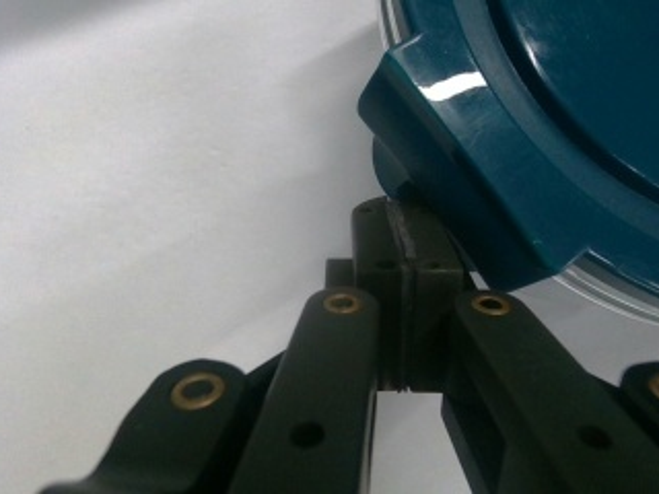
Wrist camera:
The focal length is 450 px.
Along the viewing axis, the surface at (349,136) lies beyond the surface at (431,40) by 6 cm.
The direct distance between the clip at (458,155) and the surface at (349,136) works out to 7 cm.
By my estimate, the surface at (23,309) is 12 cm from the camera.
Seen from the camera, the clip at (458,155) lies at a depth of 9 cm.
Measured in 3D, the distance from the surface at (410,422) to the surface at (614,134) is 9 cm.
